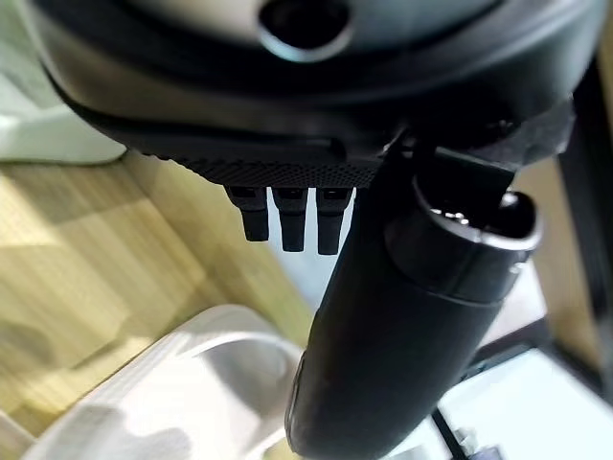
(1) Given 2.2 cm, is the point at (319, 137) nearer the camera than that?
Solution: No
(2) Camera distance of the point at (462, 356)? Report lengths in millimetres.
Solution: 61 mm
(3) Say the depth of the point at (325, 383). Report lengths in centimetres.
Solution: 7.5 cm
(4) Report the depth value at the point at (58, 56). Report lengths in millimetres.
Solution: 44 mm
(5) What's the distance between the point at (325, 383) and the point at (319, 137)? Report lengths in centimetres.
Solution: 6.0 cm
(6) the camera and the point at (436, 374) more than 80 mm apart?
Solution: No
